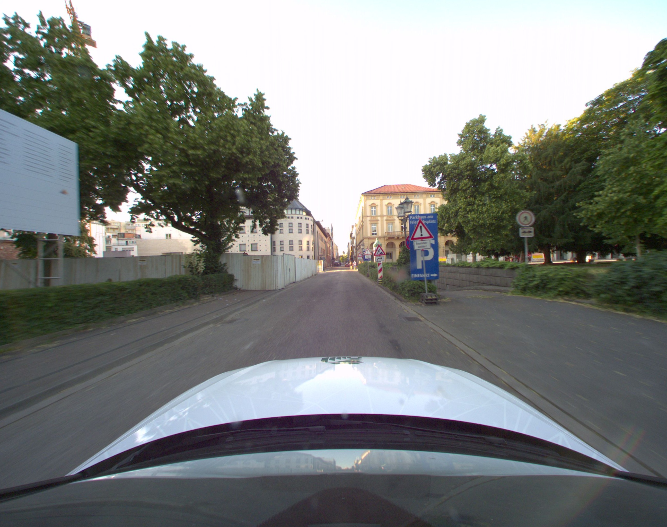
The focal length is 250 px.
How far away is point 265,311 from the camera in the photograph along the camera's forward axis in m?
8.35

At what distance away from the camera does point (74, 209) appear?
697cm

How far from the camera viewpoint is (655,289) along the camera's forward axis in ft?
17.5

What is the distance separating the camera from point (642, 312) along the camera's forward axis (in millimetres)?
5545

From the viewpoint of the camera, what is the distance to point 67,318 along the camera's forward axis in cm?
566

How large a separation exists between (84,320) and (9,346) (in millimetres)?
1411

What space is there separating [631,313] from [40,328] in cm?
1273

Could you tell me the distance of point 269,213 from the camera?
17.0 m

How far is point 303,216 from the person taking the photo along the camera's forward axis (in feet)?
173

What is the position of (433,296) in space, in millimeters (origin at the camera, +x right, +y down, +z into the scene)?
(3214, 1140, 8451)

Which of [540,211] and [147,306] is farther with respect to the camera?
[540,211]

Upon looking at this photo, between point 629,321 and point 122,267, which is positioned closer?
point 629,321

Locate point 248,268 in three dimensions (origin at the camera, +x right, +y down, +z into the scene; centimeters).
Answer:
(-521, 38, 1452)

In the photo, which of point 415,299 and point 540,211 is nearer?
point 415,299

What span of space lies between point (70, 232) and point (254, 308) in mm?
5529

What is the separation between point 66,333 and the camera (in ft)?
18.3

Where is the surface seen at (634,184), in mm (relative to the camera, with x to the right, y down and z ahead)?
(16837, -4354, 14198)

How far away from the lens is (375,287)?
15.3 metres

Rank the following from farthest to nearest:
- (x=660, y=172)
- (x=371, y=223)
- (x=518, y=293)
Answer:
(x=371, y=223) → (x=660, y=172) → (x=518, y=293)

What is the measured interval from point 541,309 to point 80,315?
11457 mm

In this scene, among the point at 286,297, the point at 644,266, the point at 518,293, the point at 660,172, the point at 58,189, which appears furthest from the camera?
the point at 660,172

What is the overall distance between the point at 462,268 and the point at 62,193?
56.0ft

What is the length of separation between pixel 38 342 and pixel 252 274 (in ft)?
31.6
